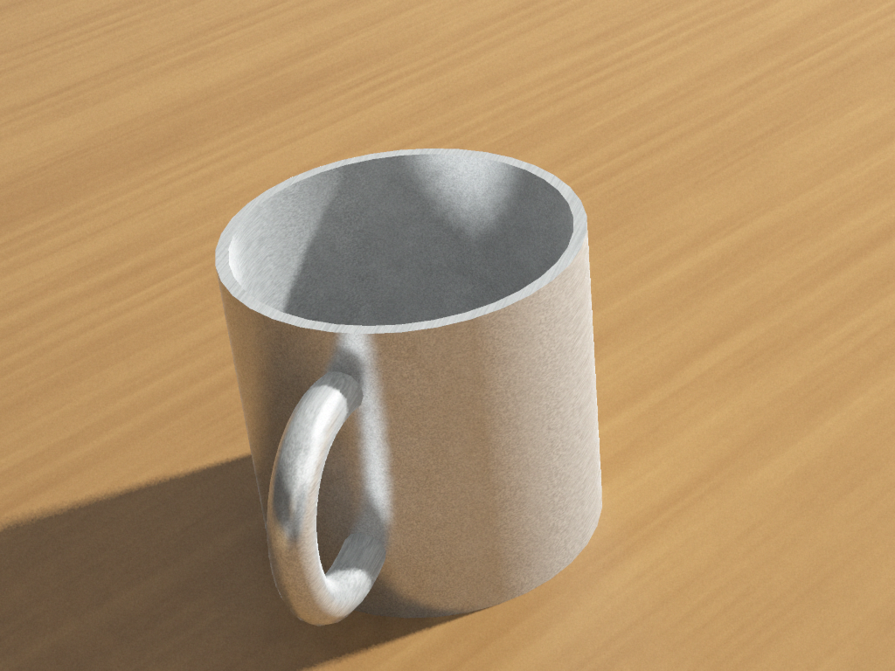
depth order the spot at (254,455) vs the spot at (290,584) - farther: the spot at (254,455)
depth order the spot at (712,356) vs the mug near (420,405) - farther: the spot at (712,356)
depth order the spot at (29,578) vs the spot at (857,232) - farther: the spot at (857,232)
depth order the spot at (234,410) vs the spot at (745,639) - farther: the spot at (234,410)
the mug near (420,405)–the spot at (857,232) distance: 21.0 centimeters
